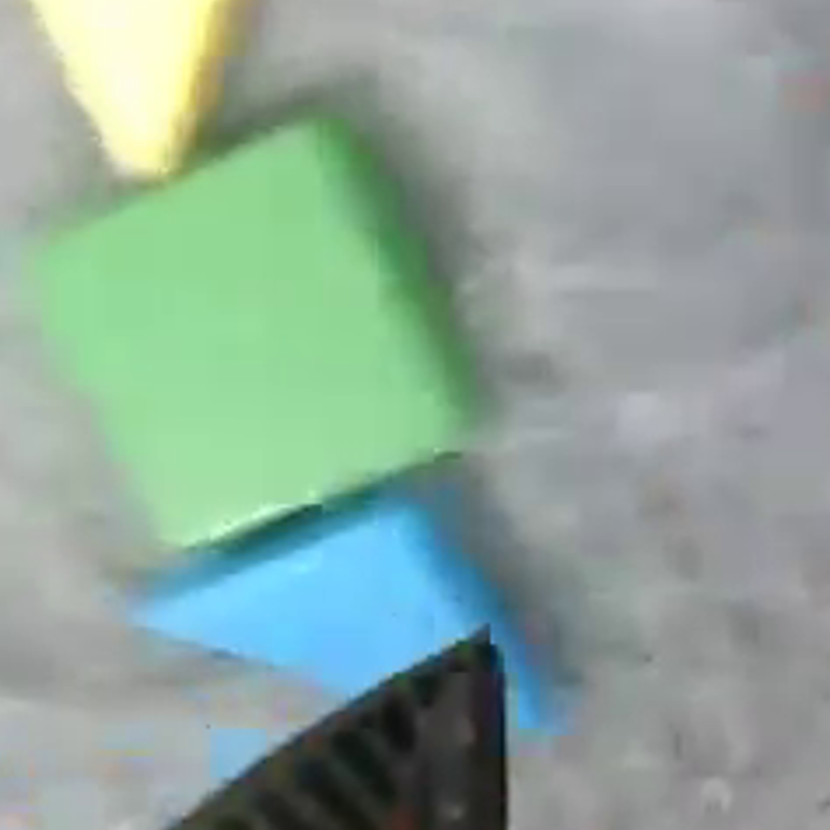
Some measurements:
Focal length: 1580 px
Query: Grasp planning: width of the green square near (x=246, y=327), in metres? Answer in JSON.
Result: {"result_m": 0.038}
